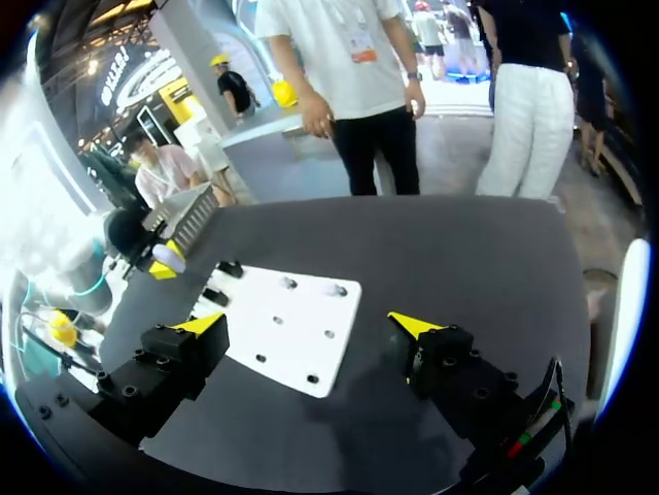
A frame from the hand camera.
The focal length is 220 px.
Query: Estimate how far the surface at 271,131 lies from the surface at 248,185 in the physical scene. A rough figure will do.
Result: 27 in
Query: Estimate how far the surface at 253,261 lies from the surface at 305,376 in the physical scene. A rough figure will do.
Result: 9 in
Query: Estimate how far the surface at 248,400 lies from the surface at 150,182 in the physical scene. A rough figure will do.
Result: 57 in
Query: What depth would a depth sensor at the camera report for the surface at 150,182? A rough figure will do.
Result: 43 in
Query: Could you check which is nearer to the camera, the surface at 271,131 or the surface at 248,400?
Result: The surface at 248,400
